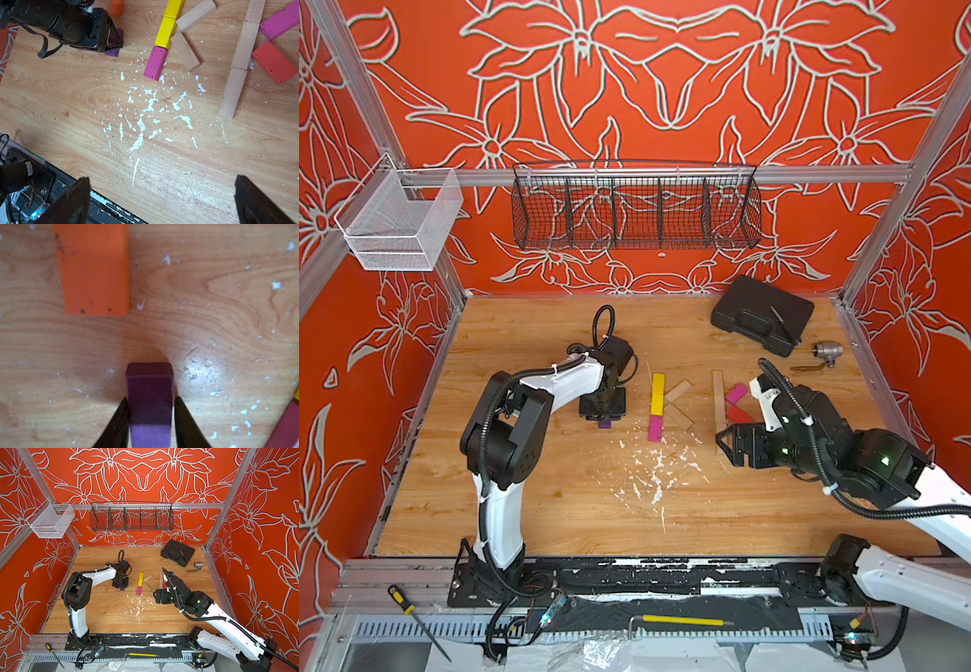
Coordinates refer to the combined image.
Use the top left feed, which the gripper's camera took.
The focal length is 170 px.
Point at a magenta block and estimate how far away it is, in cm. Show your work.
Position in the image: (156, 63)
Edges: (150, 78), (161, 47)
Size in pixels = √((161 - 150)² + (78 - 47)²) = 33 px
Actual size ≈ 6.3 cm
Distance from the camera = focal length · actual size / size in pixels = 170 · 6.3 / 33 = 32.5 cm
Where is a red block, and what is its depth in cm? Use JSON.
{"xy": [274, 62], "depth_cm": 25.7}
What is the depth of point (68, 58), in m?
0.460
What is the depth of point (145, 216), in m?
0.301
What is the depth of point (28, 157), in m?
0.437
